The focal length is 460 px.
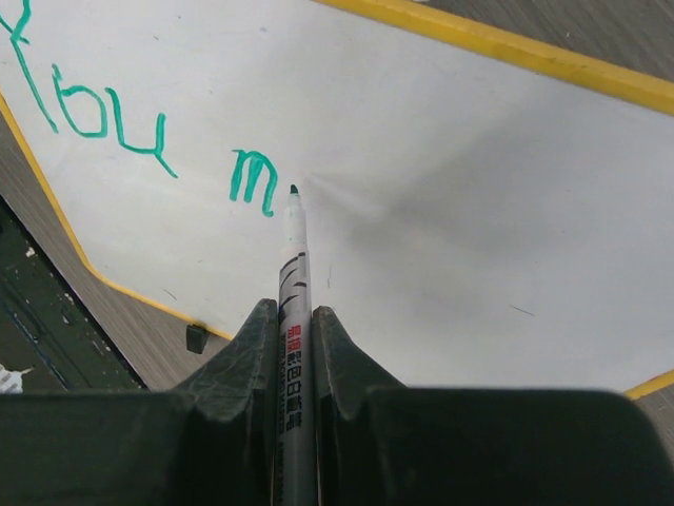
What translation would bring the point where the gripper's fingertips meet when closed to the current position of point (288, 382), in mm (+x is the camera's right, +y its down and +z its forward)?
(2, 11, -41)

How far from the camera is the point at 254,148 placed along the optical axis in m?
0.186

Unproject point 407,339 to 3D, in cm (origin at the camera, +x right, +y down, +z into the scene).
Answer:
(3.9, 4.9, 25.9)

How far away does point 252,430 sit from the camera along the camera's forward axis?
0.065 meters

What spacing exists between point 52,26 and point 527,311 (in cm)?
23.0

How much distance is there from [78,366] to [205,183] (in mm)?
290

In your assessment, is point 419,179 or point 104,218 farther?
point 104,218

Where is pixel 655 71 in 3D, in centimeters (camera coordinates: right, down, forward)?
(22.1, -12.6, 33.1)

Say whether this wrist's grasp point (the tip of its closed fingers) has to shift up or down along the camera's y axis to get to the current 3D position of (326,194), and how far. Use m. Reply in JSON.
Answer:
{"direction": "up", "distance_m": 0.045}

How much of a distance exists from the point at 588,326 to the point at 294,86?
0.509 feet

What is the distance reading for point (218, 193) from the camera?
217 mm

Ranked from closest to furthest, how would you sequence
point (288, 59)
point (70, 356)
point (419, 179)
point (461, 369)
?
point (288, 59) → point (419, 179) → point (461, 369) → point (70, 356)

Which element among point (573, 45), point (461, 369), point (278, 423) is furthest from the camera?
point (573, 45)

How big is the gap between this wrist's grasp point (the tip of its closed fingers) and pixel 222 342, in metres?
0.252

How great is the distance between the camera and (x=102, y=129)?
20.8 centimetres

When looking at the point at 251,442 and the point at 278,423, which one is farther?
the point at 278,423

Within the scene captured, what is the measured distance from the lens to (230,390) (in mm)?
79

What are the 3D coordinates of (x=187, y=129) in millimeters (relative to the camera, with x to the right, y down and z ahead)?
(-64, -53, 191)

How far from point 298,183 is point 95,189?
13.4cm

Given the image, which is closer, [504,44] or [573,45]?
[504,44]

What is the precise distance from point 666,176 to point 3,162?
18.86 inches

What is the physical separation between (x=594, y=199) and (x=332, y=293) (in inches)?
5.34

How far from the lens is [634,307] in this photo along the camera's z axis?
7.15 inches

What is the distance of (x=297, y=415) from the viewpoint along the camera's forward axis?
0.099 meters

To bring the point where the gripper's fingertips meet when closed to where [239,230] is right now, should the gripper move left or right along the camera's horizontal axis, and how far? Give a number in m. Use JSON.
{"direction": "left", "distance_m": 0.038}

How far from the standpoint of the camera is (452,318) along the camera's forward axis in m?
0.228

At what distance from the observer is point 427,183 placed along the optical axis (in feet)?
0.559
